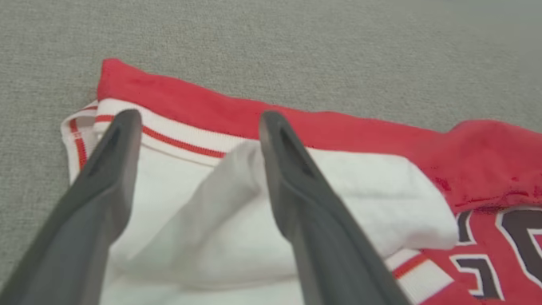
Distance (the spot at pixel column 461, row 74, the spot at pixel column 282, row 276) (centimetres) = 25
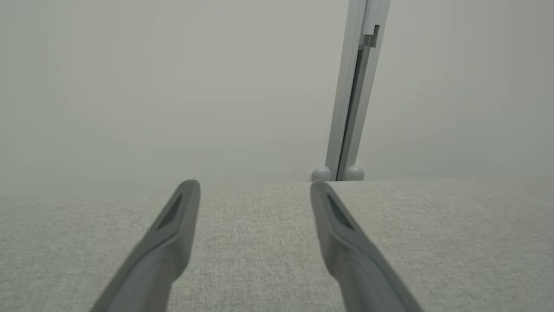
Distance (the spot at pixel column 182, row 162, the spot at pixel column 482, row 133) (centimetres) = 61
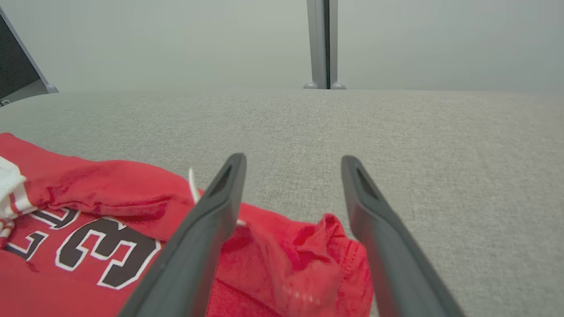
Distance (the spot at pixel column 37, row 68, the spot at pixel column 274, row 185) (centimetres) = 116
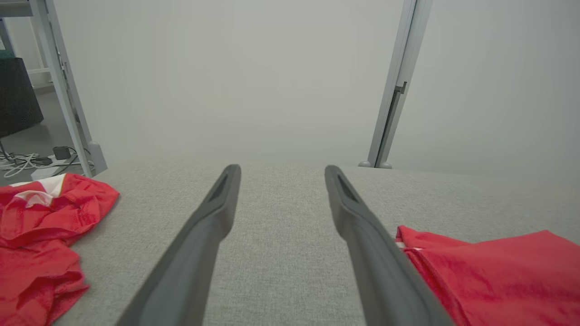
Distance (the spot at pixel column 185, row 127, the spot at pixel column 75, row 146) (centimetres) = 57
